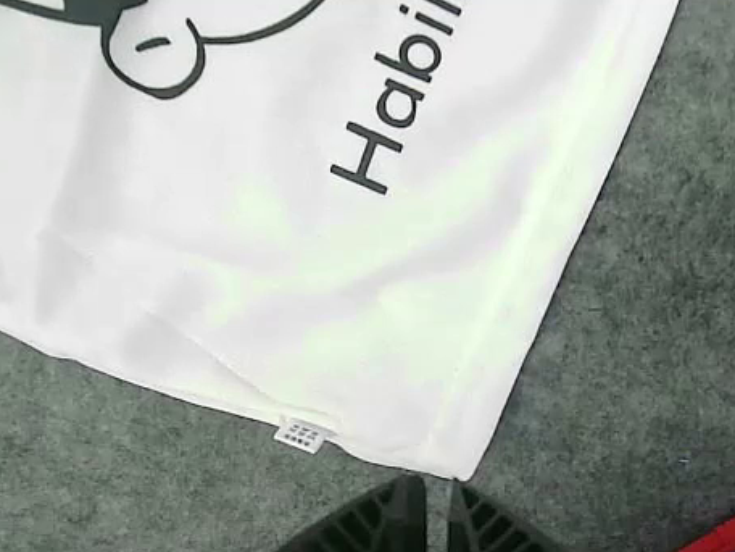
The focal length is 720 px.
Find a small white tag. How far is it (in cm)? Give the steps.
Location: (295, 434)
Edges: (280, 428), (323, 443)
Size in pixels = sqrt((323 - 280)**2 + (443 - 428)**2) = 46 px
Actual size ~ 1.5 cm
Depth = focal length * actual size / size in pixels = 720 * 1.5 / 46 = 23.5 cm
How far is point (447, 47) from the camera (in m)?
0.223
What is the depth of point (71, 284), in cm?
22.7
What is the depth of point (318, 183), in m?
0.228
